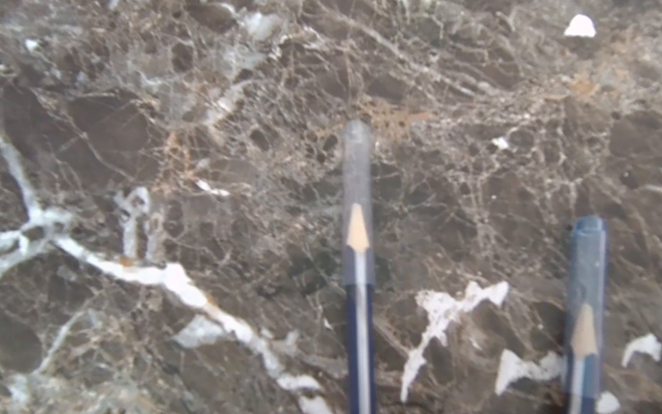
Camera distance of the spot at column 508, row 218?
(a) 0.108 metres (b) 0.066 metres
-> (a)
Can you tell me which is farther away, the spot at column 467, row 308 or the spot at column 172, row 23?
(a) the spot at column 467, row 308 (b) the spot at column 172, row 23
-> (b)
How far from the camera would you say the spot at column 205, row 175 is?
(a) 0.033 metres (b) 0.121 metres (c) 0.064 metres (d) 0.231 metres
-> (b)
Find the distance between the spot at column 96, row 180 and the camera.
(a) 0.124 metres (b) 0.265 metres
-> (a)
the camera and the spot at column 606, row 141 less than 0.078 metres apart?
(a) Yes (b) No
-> (b)
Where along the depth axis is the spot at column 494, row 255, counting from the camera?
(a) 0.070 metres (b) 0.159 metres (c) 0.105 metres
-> (c)
